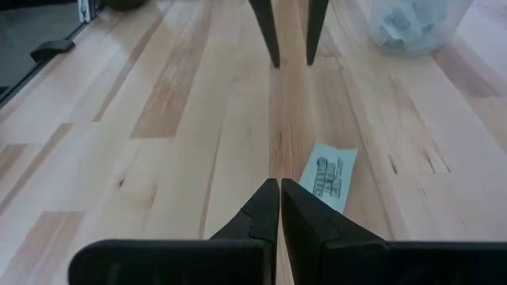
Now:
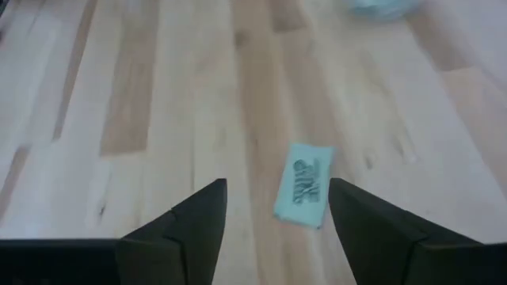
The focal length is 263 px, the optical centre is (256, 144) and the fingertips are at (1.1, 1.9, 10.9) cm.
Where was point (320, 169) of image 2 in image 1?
[343, 168]
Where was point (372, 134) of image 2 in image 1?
[399, 144]
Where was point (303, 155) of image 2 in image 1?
[326, 154]
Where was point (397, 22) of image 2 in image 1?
[424, 58]
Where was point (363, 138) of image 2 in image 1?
[389, 147]
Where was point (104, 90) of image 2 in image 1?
[148, 89]
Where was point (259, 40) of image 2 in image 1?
[294, 62]
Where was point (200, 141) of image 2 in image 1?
[226, 135]
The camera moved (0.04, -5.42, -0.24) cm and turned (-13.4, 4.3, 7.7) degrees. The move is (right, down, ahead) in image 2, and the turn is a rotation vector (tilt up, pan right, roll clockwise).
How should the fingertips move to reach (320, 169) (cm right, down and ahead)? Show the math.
Match in image 1: (343, 168)
Lens distortion: small
Without the rotation = (343, 168) rotated by (13.4, -4.3, -7.7) degrees = (321, 96)
Shift in y = 96 − 169 = -73 px
Pixels from centre = 96 − 144 = -48 px
Depth = (focal length × move down − pixels from centre × move ahead) ÷ shift = (263 × (-5.42) − (-48) × (-0.24)) ÷ (-73) = (-1425.46 − 11.52) ÷ (-73) = -1436.98 ÷ (-73) = 19.7 cm
Right of the camera = (x − centre x) × depth ÷ focal length = (320 − 256) × 19.7 ÷ 263 = 4.8 cm
Down from the camera = (y − centre y) × depth ÷ focal length = (169 − 144) × 19.7 ÷ 263 = 1.9 cm
From the fingertips = (right, down, depth) − fingertips = (4.8, 1.9, 19.7) − (1.1, 1.9, 10.9) = (3.7, 0.0, 8.8) cm
Would the fingertips close on that exact spot? no
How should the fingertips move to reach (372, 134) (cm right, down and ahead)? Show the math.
Match in image 1: (399, 144)
Lens distortion: small
Without the rotation = (399, 144) rotated by (13.4, -4.3, -7.7) degrees = (374, 65)
Shift in y = 65 − 134 = -69 px
Pixels from centre = 65 − 144 = -79 px
Depth = (focal length × move down − pixels from centre × move ahead) ÷ shift = (263 × (-5.42) − (-79) × (-0.24)) ÷ (-69) = (-1425.46 − 18.96) ÷ (-69) = -1444.42 ÷ (-69) = 20.9 cm
Right of the camera = (x − centre x) × depth ÷ focal length = (372 − 256) × 20.9 ÷ 263 = 9.2 cm
Down from the camera = (y − centre y) × depth ÷ focal length = (134 − 144) × 20.9 ÷ 263 = -0.8 cm
From the fingertips = (right, down, depth) − fingertips = (9.2, -0.8, 20.9) − (1.1, 1.9, 10.9) = (8.1, -2.7, 10.0) cm
Would the fingertips close on that exact spot? no
